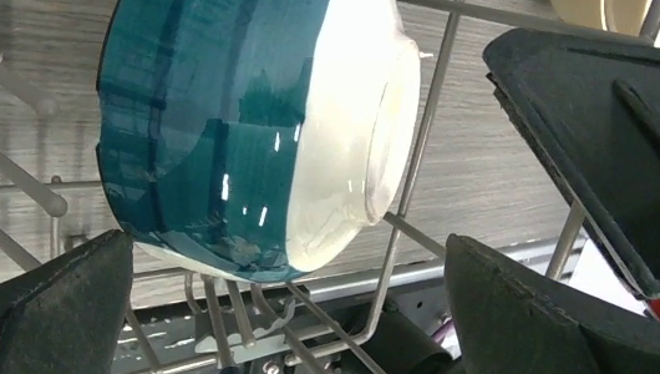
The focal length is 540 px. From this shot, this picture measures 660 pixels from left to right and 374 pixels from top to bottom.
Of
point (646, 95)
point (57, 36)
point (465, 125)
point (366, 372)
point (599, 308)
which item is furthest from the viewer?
point (465, 125)

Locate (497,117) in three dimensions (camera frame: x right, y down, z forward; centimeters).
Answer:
(12.4, -5.2, 41.1)

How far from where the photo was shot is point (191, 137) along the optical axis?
121 mm

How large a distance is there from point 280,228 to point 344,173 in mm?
21

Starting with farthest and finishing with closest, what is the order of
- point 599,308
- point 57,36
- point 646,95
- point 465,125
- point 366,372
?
point 465,125 > point 366,372 > point 57,36 > point 646,95 > point 599,308

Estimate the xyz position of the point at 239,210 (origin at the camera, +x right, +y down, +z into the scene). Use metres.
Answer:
(-0.022, 0.006, 0.128)

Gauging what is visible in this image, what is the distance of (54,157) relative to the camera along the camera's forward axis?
227mm

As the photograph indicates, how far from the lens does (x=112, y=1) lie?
0.22 metres

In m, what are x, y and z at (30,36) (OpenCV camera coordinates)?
(-0.118, -0.059, 0.203)

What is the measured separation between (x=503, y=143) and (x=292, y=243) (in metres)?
0.33

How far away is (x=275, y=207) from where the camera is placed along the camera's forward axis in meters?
0.13

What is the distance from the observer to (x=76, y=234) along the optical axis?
0.25m

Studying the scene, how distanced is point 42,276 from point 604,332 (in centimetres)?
10.2

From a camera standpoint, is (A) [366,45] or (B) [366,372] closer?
(A) [366,45]

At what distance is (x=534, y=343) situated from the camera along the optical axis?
0.319 ft

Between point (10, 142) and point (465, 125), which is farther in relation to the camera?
point (465, 125)

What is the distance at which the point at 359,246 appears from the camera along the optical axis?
1.227 ft

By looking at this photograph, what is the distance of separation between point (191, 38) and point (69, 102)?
0.13 m

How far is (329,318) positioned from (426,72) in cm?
17.0

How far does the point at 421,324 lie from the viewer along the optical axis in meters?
0.45

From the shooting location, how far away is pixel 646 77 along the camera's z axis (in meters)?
0.14

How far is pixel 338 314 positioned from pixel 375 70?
0.27m

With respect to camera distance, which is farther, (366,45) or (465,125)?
(465,125)
